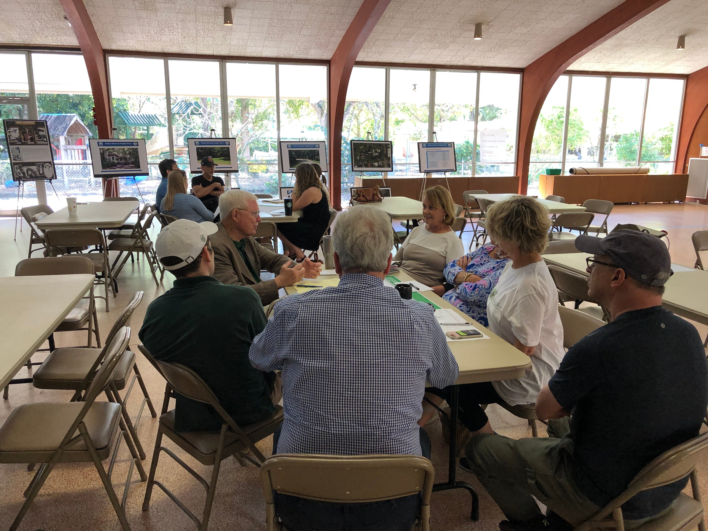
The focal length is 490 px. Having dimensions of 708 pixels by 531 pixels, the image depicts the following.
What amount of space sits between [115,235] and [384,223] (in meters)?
5.30

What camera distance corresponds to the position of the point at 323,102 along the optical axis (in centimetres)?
1091

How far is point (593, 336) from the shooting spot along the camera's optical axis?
4.47 feet

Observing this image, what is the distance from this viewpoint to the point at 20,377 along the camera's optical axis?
125 inches

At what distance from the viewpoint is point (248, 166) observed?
435 inches

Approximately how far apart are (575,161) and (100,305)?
1197cm

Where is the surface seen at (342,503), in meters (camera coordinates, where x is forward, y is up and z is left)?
(1.30, -0.63, 0.03)

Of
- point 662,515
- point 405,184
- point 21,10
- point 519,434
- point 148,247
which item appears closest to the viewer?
point 662,515

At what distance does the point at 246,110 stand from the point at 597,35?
708 centimetres

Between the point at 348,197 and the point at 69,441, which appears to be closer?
the point at 69,441

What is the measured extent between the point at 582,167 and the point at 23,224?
12428mm

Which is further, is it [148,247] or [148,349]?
[148,247]

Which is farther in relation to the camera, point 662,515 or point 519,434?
point 519,434

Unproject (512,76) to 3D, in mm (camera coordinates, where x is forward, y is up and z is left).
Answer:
(11789, 4518, -3803)

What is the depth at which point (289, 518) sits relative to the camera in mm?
1365

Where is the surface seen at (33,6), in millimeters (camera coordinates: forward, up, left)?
(7934, 4166, 5162)

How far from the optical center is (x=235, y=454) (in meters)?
2.22

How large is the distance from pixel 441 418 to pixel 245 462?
1005 mm

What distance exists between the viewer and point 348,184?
1177cm

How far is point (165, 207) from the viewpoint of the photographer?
521 cm

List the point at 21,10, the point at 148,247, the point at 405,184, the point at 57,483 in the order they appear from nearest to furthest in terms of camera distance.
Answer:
the point at 57,483, the point at 148,247, the point at 21,10, the point at 405,184

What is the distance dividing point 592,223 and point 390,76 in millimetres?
5400

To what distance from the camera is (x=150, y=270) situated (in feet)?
19.5
